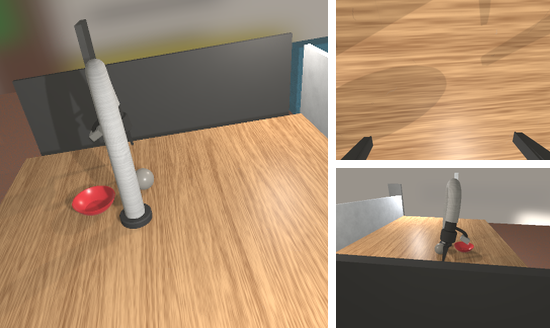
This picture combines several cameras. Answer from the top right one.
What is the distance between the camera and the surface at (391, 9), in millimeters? Its depth is about 127 mm.
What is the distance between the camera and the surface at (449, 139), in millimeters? Its depth is about 188 mm.
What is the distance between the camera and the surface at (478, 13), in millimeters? Its depth is about 139 mm.
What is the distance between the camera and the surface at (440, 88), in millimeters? Its depth is about 160 mm.
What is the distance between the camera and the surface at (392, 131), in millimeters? Its depth is about 170 mm.
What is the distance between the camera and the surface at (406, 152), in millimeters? Its depth is about 186 mm.
